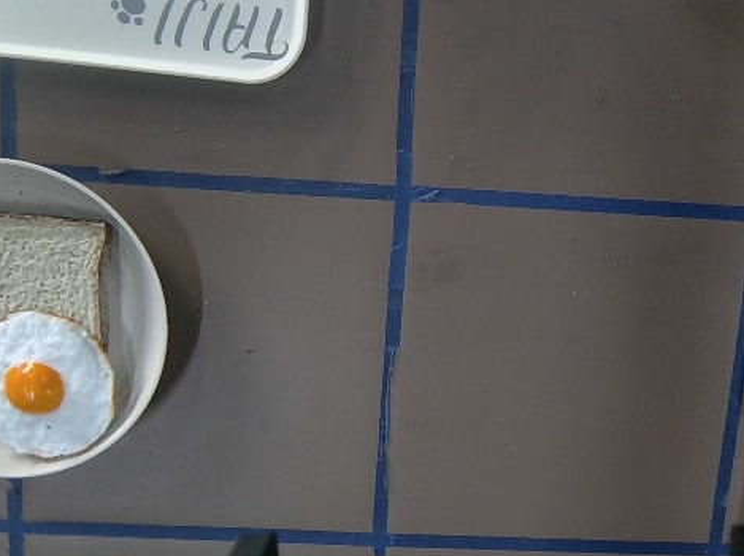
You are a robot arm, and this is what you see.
<question>how far away is the fried egg from the camera in this shot
[cm] Format: JSON</question>
<answer>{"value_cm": 44.8}</answer>
<question>What lateral correction lines the TCP up with the fried egg? [cm] Format: JSON Positive means left.</question>
<answer>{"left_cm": 26.0}</answer>
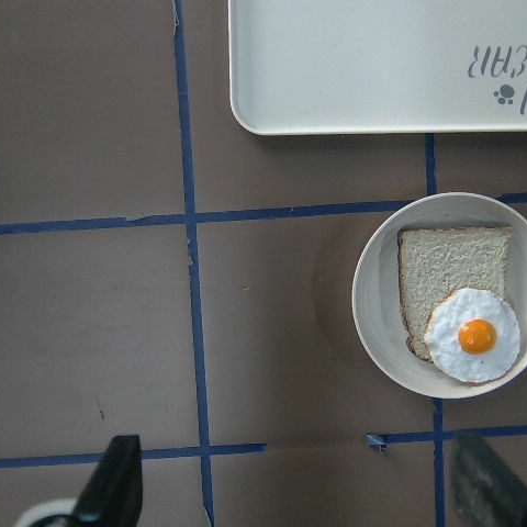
<question>how far away is the fried egg from the camera in this shot
[cm] Format: JSON</question>
<answer>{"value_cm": 48.5}</answer>
<question>What lateral correction lines the TCP up with the fried egg? [cm] Format: JSON Count left as positive.</question>
<answer>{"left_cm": -19.5}</answer>
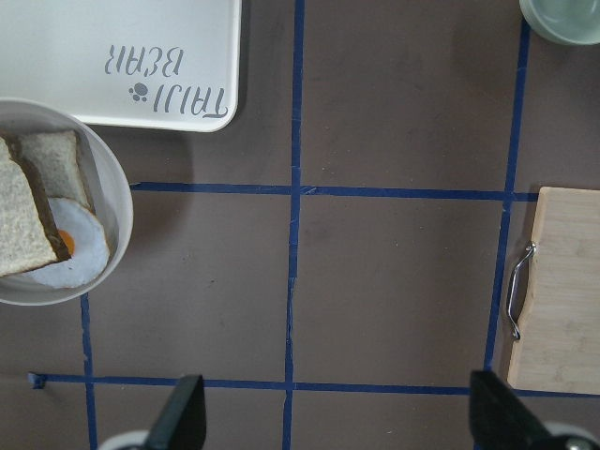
<question>how far away is the fried egg from the camera in this shot
[cm] Format: JSON</question>
<answer>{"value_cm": 43.3}</answer>
<question>What lateral correction lines the TCP up with the fried egg? [cm] Format: JSON Positive means left.</question>
<answer>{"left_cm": 23.3}</answer>
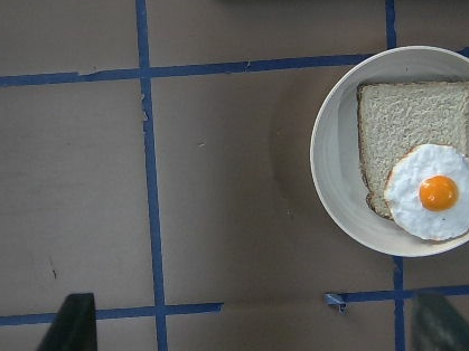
<question>how far away is the fried egg from the camera in this shot
[cm] Format: JSON</question>
<answer>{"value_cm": 48.2}</answer>
<question>What lateral correction lines the TCP up with the fried egg? [cm] Format: JSON Positive means left.</question>
<answer>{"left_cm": -19.4}</answer>
